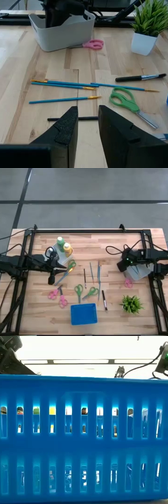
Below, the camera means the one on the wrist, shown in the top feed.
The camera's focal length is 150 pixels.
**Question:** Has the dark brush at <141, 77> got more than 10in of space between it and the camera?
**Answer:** Yes.

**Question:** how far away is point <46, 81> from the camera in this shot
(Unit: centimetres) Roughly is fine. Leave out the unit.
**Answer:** 38

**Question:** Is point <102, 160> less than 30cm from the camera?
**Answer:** Yes.

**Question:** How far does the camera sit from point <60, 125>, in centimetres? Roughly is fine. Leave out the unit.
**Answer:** 7

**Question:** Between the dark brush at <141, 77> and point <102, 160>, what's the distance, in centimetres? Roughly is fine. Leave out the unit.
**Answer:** 24

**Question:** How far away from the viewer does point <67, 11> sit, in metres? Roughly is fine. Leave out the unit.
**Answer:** 0.36

